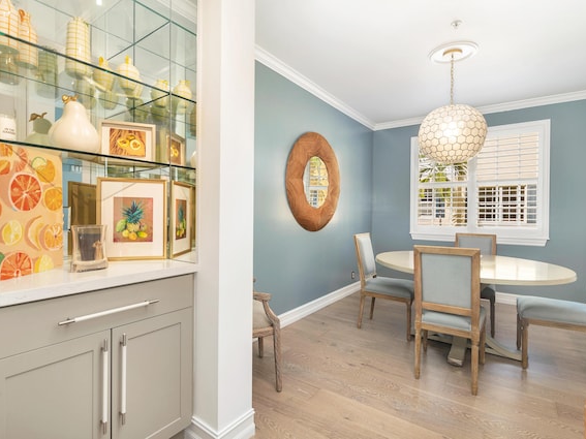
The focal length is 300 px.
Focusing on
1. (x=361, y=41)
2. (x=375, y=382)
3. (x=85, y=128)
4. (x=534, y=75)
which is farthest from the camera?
(x=534, y=75)

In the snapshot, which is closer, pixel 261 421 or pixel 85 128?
pixel 85 128

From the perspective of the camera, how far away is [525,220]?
12.8 feet

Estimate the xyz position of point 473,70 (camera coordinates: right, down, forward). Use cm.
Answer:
(181, -149, 304)

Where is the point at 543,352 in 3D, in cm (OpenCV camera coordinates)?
(210, 112, 256)

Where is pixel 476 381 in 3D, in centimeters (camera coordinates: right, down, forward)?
(118, 104, 195)

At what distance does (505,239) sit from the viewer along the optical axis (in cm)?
398

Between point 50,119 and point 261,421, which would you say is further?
point 261,421

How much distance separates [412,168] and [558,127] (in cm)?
172

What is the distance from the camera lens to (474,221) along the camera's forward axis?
4183 mm

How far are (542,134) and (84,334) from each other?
4935 millimetres

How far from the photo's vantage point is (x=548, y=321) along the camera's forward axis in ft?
7.36

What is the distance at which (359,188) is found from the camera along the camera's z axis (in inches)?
180

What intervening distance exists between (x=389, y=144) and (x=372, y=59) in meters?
2.14

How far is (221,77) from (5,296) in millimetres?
1139

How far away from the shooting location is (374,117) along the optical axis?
15.0 feet

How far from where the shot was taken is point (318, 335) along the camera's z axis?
2908 mm

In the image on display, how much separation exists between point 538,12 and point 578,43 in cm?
76

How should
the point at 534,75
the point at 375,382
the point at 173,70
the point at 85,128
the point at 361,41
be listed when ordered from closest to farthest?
the point at 85,128
the point at 173,70
the point at 375,382
the point at 361,41
the point at 534,75

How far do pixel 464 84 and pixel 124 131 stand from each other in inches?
137

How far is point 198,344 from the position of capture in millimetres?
1494

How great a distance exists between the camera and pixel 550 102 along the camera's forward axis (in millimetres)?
3725

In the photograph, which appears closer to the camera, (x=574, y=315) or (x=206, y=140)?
(x=206, y=140)
